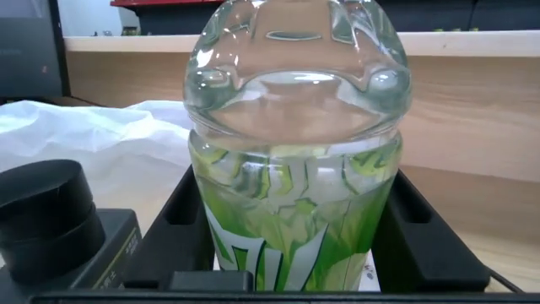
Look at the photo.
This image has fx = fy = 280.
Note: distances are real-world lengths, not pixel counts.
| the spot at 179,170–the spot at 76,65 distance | 406 mm |
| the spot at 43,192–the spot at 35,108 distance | 107 mm |
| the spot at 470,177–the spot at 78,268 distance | 425 mm |
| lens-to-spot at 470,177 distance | 362 mm |
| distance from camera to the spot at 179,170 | 244 mm |
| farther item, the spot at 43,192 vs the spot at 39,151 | the spot at 39,151 |
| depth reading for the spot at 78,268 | 108 mm |
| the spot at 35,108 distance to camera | 169 mm |
